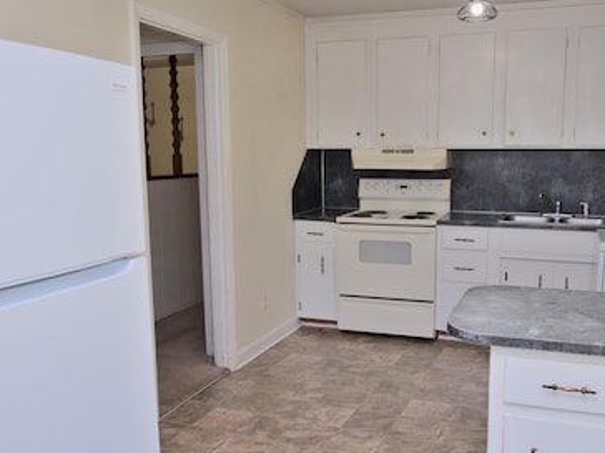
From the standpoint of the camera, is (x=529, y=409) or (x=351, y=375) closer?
(x=529, y=409)

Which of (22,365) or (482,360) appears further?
(482,360)

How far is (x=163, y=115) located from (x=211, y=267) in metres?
2.71

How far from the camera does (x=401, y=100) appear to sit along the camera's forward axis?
15.5 ft

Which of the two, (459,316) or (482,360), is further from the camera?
(482,360)

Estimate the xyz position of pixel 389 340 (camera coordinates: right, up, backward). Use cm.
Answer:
(66, -86, -457)

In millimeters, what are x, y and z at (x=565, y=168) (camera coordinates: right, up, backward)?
(1983, 438, -4553)

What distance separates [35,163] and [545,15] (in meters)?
3.82

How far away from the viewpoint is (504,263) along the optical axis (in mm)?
4227

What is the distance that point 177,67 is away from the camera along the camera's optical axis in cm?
604

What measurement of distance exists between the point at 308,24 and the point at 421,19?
0.88 meters

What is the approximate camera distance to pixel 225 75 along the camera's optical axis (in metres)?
3.78

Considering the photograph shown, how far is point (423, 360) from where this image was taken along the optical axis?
4.12m

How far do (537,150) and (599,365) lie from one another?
3244 mm

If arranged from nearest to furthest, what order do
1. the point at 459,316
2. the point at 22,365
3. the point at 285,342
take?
the point at 22,365 → the point at 459,316 → the point at 285,342

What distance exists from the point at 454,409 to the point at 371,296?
1.40 m

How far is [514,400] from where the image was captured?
1737 millimetres

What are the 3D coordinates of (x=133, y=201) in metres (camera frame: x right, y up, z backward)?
(-0.49, 0.07, -1.88)

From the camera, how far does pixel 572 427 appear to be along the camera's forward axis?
1.69 m

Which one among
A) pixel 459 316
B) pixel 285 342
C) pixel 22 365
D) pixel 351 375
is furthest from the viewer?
pixel 285 342

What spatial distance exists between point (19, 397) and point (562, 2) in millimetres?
4115

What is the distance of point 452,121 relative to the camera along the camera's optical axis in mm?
4602

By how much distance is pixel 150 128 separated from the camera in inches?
243
